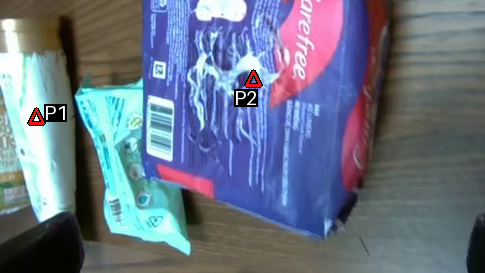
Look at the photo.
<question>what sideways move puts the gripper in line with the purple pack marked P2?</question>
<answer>0.3 inches left</answer>
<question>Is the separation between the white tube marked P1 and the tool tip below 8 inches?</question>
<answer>no</answer>
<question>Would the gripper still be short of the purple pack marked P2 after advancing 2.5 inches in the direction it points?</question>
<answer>yes</answer>
